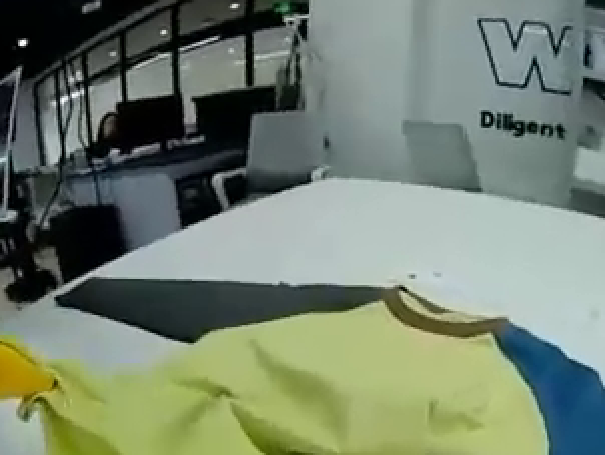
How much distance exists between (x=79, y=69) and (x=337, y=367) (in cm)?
605.0

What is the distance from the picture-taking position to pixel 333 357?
0.334m

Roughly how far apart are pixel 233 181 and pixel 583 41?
1.889m

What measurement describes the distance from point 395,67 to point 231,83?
1.924 m

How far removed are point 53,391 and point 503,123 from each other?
2.605 meters

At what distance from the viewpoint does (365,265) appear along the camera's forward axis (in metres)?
0.544

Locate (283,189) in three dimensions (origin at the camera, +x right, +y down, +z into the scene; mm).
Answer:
(-106, -212, 2333)

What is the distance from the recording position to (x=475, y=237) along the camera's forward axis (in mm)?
652

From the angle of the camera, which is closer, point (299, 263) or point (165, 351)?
point (165, 351)

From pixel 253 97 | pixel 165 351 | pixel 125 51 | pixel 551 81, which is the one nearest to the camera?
pixel 165 351

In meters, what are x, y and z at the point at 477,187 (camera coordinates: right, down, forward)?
(0.861, -0.236, 2.008)

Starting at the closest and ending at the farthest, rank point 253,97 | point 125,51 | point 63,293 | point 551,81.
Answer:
point 63,293 → point 551,81 → point 253,97 → point 125,51

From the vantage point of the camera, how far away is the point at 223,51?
12.372 feet

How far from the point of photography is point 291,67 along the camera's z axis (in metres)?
2.548

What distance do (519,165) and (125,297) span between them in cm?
239.7

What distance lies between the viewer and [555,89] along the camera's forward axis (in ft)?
6.845

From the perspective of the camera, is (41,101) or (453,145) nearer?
(453,145)

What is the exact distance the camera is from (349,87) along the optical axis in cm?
250.3

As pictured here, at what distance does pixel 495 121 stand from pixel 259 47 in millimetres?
2186

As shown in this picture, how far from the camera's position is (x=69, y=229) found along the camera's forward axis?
2359 mm

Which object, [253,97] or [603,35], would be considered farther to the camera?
[253,97]

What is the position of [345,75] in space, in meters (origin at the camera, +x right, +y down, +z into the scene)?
(0.231, -0.956, 2.499)

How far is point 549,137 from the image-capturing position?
2167 millimetres
